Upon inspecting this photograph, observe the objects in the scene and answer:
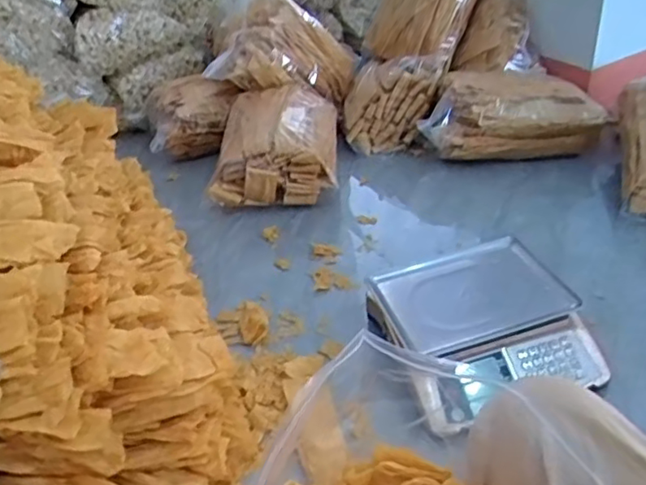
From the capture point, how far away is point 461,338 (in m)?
0.983

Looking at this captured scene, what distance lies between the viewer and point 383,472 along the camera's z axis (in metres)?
0.540

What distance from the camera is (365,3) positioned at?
2.346 m

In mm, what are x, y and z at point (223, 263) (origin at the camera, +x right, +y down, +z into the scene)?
(-245, 51, 1456)

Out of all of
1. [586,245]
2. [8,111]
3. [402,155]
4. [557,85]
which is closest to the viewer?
[8,111]

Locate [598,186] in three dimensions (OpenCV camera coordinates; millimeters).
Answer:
(679, -137, 1464)

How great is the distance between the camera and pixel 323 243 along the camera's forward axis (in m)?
1.385

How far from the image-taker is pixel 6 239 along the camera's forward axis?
0.798 metres

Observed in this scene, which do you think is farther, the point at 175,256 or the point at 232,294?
the point at 232,294

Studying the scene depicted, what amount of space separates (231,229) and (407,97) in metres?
0.597

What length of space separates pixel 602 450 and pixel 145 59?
6.216ft

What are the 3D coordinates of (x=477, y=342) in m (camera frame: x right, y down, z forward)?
(0.254, 0.165, 0.979)

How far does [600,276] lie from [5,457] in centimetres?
108.5

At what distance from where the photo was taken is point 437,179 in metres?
1.565

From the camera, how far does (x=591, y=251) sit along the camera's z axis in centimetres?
127.4

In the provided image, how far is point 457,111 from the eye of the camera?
5.026 feet

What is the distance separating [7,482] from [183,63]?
1547 mm

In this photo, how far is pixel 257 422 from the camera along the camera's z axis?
3.293 feet

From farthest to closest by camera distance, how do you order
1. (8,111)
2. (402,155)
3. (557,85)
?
(402,155), (557,85), (8,111)

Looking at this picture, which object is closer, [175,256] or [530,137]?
[175,256]

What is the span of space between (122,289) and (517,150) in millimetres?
1058

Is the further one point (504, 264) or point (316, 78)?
point (316, 78)

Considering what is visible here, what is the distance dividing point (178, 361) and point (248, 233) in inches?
24.56
